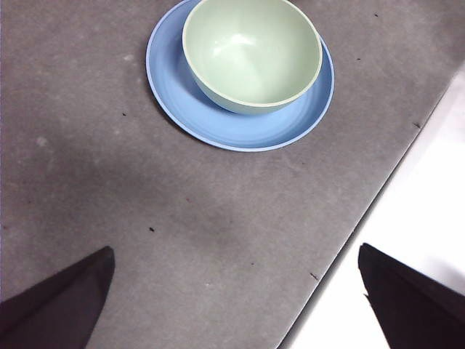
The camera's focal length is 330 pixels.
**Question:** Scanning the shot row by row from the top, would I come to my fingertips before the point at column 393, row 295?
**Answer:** Yes.

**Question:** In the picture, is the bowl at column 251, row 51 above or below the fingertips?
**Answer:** The bowl at column 251, row 51 appears above the fingertips in the picture.

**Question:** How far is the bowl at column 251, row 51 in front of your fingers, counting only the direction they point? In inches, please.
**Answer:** Around 11.7 inches forward.

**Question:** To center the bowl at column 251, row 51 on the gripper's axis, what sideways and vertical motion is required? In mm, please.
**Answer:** The gripper should go 14 millimeters right and 71 millimeters up.

